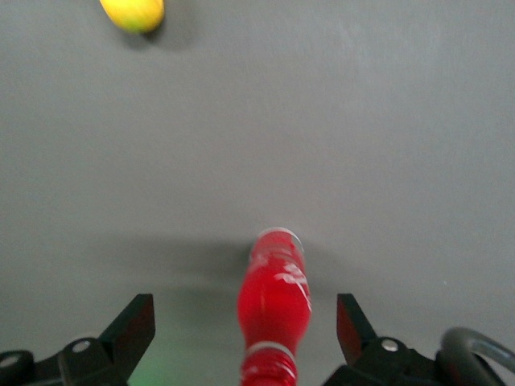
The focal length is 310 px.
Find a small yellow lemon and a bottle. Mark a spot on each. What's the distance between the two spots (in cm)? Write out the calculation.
Small yellow lemon: at (138, 16), depth: about 24.5 cm
Bottle: at (274, 303), depth: about 17.5 cm
Gap across the image: about 22.9 cm
Depth gap = 24.5 - 17.5 = 7.0 cm
Distance = sqrt(gap across the image^2 + depth gap^2) = sqrt(22.9^2 + 7.0^2) = 23.9 cm
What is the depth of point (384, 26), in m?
0.27
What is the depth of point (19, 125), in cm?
30.4
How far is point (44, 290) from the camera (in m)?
0.35
